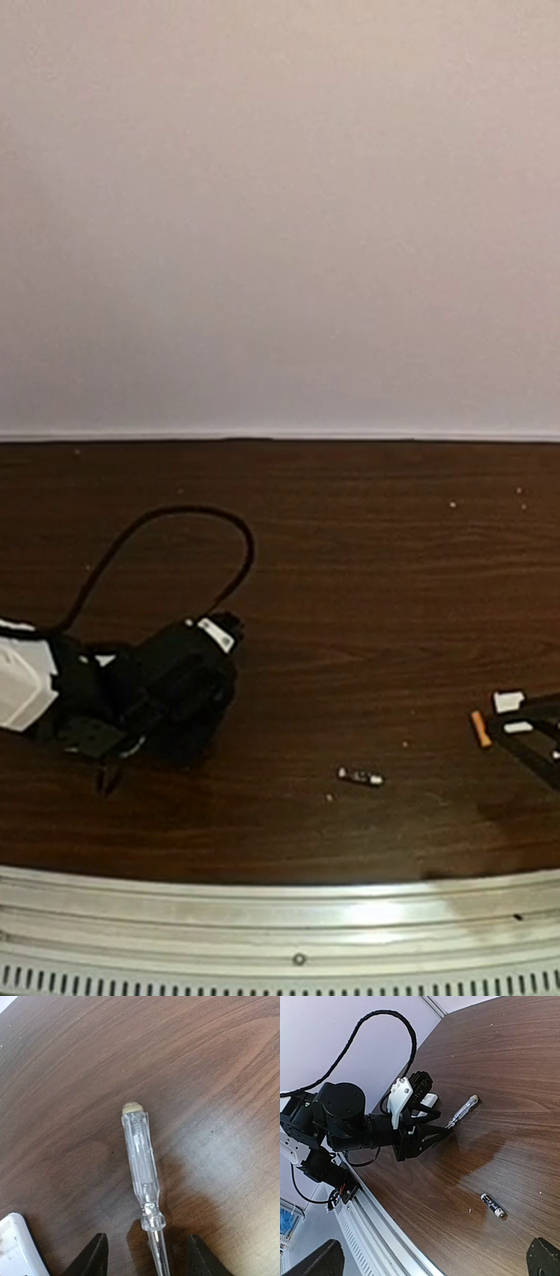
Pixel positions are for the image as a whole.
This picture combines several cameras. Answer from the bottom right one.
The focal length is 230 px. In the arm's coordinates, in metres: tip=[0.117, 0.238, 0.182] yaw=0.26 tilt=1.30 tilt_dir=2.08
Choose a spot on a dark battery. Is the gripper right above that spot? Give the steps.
Dark battery: pixel (493, 1206)
Going straight down, the gripper lands at: (545, 1275)
Error right in the picture ≈ -0.042 m
Error up in the picture ≈ 0.100 m
Picture right, in the arm's axes = (cos(yaw), sin(yaw)) = (cos(0.26), sin(0.26)) = (0.966, 0.257)
Picture up, in the arm's axes = (-sin(yaw), cos(yaw)) = (-0.257, 0.966)
Move = error right × picture right + error up × picture up = -0.042 × (0.966, 0.257) + 0.100 × (-0.257, 0.966) = (-0.066, 0.086) m
Goal = tip + move = (0.117, 0.238) + (-0.066, 0.086) = (0.051, 0.324) m
Length of the move = √((-0.066)² + 0.086²) = 0.108 m
Lined up (within 0.02 m)? 0.108 ≥ 0.02, so no
